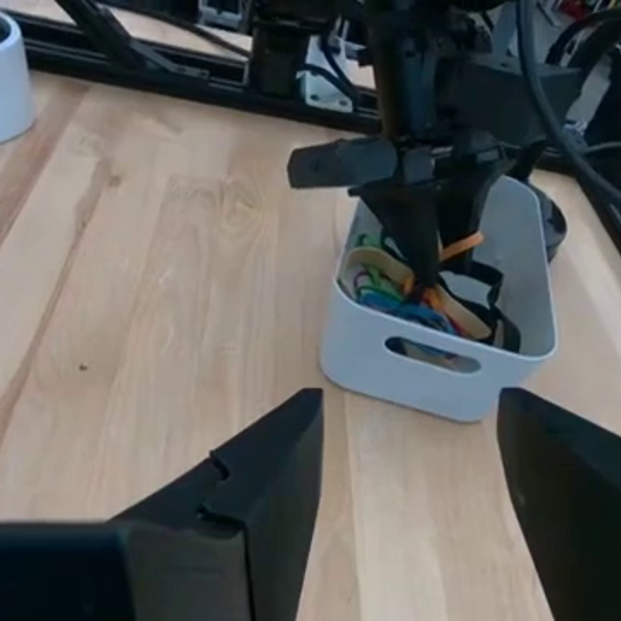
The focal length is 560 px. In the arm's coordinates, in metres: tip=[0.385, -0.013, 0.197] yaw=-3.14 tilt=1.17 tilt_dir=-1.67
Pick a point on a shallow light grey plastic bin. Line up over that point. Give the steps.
Shallow light grey plastic bin: at (449, 394)
Going straight down, the gripper lands: below the picture
Offset right in the picture ≈ 0.089 m
Offset up in the picture ≈ 0.149 m
Picture right, in the arm's axes = (cos(yaw), sin(yaw)) = (cos(-3.14), sin(-3.14)) = (-1.000, -0.002)
Picture up, in the arm's axes = (-sin(yaw), cos(yaw)) = (0.002, -1.000)
Move = offset right * picture right + offset up * picture up = 0.089 * (-1.000, -0.002) + 0.149 * (0.002, -1.000) = (-0.089, -0.149) m
Goal = tip + move = (0.385, -0.013) + (-0.089, -0.149) = (0.296, -0.162) m
Distance to move = sqrt((-0.089)^2 + (-0.149)^2) = 0.174 m
Lined up to begin with (within 0.02 m)? 0.174 >= 0.02, so no
